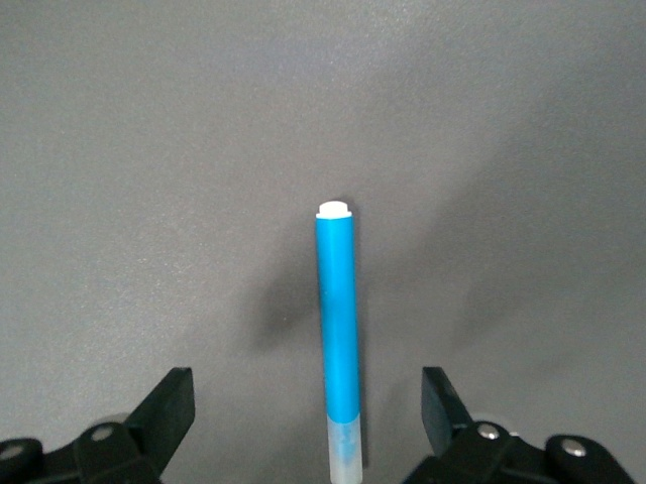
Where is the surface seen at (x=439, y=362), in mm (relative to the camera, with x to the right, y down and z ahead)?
(54, 56, 183)

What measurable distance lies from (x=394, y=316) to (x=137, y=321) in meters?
0.12

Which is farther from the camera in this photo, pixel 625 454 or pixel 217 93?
pixel 625 454

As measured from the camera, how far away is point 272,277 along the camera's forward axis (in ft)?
0.58

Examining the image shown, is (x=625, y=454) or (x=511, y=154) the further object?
(x=625, y=454)

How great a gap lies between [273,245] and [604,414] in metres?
0.18

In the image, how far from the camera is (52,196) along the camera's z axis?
0.570 ft

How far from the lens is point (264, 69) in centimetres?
16.5

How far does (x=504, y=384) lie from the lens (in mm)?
184

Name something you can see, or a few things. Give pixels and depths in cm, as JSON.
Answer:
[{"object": "greyish cap", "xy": [335, 323], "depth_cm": 16.8}]

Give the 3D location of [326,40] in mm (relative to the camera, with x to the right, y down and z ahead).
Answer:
(0, -85, 163)

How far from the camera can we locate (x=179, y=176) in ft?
0.56

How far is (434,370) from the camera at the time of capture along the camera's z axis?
0.472ft

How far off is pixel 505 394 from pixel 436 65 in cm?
15.4

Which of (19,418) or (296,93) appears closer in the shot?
(296,93)

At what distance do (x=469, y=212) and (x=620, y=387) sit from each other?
11.3cm

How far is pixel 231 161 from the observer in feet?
0.56

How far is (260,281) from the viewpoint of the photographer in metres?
0.18
